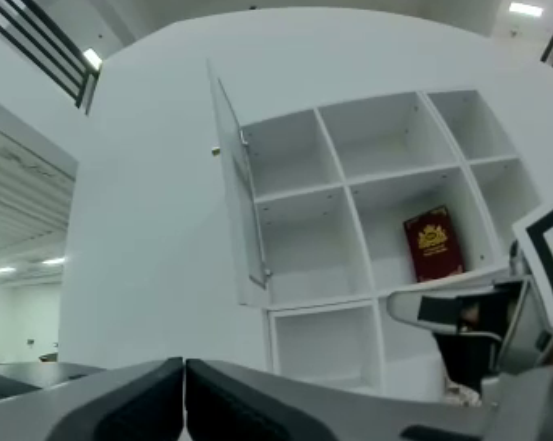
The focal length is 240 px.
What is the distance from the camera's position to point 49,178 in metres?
1.63

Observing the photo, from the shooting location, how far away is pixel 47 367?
499 mm

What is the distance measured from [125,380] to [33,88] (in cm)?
193.0

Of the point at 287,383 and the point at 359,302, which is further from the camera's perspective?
the point at 359,302

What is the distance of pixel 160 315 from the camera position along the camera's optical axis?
0.90 m

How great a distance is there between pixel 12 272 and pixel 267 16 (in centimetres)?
607.6

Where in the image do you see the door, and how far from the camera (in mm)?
(233, 189), 463 mm

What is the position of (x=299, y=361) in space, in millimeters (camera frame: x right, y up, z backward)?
(107, -483, -810)

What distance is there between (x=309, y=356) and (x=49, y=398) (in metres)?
0.90

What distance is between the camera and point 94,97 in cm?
162.4

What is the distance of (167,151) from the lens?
123.1 cm

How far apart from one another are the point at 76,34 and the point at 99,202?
3434 mm

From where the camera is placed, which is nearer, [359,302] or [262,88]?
[359,302]

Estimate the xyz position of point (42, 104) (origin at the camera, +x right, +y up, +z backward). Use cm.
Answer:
(-143.8, 83.7, -103.1)

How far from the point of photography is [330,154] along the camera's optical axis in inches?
32.64

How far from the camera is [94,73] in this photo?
1.83m

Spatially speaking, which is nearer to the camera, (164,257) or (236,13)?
(164,257)

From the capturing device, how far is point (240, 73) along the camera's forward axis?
4.557 feet
